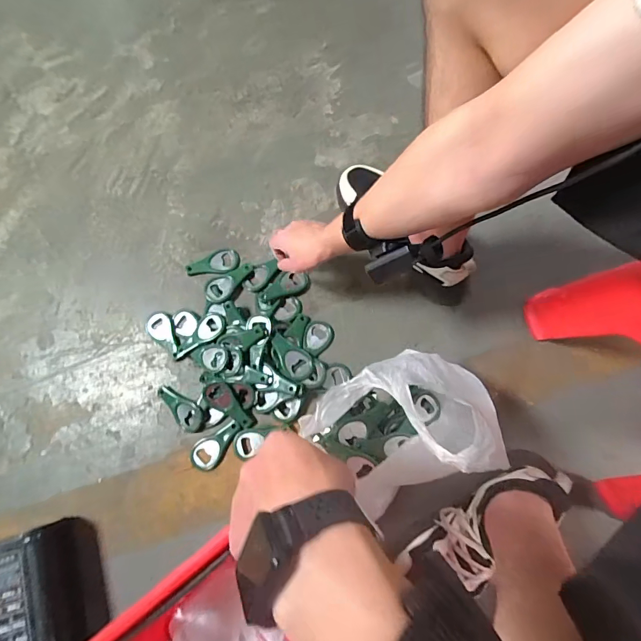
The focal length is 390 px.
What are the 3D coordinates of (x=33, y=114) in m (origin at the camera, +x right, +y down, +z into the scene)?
(-0.589, -0.423, 0.800)

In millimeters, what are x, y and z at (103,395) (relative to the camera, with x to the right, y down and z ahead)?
(-361, 125, 652)

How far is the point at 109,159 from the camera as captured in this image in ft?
2.514

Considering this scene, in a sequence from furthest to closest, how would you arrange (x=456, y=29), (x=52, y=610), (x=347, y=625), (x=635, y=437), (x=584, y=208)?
(x=635, y=437), (x=52, y=610), (x=584, y=208), (x=456, y=29), (x=347, y=625)

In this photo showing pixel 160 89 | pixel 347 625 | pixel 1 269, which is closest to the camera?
pixel 347 625

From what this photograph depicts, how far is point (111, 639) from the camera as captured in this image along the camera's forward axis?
339 millimetres

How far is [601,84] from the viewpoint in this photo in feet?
0.713

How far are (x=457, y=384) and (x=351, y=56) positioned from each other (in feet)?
2.387

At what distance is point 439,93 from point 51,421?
0.724 metres

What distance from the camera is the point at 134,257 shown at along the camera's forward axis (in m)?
0.722

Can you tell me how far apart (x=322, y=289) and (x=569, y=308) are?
1.235 ft

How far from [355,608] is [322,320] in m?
0.532

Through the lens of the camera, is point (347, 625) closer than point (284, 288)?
Yes

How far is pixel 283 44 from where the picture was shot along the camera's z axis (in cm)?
83.5

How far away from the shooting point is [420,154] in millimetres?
343

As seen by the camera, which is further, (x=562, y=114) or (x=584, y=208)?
(x=584, y=208)

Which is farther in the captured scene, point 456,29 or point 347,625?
point 456,29

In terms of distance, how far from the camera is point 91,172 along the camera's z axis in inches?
29.98

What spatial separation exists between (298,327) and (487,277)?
361 millimetres

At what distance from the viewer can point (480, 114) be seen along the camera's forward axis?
290 millimetres

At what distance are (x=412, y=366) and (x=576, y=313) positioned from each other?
267 mm

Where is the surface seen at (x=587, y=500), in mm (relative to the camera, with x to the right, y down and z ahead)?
(401, 271, 588)

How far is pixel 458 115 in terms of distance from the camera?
0.313m
